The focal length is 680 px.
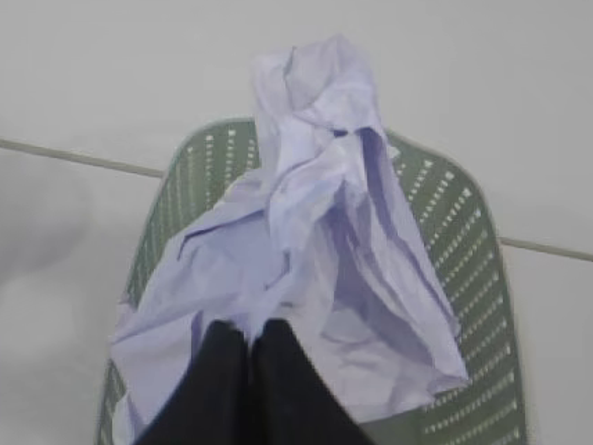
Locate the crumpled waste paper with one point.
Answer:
(320,240)

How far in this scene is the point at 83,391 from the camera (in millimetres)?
329

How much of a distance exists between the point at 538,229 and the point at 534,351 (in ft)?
0.273

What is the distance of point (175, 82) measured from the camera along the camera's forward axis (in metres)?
0.456

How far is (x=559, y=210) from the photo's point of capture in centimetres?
44.2

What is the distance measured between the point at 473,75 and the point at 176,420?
460 millimetres

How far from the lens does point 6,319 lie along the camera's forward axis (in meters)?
0.344

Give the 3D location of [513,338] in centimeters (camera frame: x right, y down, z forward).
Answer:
(8.5, 4.6, 27.9)

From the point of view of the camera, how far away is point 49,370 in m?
0.332

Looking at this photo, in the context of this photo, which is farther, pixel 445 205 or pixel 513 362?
pixel 445 205

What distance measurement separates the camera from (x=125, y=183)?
1.321 feet

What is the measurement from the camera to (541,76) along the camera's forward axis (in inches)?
20.10

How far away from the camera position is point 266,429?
90mm

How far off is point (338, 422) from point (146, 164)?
347 mm

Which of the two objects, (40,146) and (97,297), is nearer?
(97,297)

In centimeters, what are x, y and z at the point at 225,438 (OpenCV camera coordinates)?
(-0.8, 2.6, 8.1)

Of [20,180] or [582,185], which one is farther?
[582,185]

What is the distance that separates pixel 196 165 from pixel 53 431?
14.1cm
